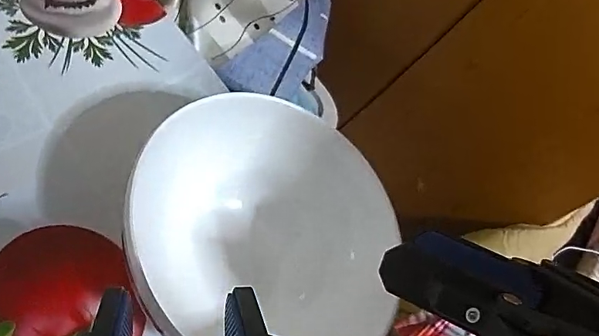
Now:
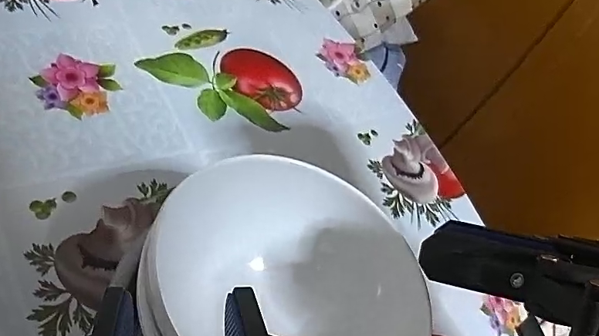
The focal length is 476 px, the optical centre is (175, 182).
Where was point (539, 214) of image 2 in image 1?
[499, 178]
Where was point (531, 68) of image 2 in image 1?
[492, 11]
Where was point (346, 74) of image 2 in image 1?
hidden
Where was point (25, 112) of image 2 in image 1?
out of view
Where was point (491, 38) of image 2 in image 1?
out of view
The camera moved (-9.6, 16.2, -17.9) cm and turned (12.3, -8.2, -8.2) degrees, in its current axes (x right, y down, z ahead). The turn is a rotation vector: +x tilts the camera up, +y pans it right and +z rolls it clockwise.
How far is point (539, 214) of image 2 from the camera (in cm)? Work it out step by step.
In image 1: (499, 178)
Lens distortion: too large to triangulate
Depth ~ 79.5 cm
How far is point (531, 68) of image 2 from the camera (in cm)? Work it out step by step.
In image 1: (492, 11)
Lens distortion: too large to triangulate
Depth ~ 74.9 cm
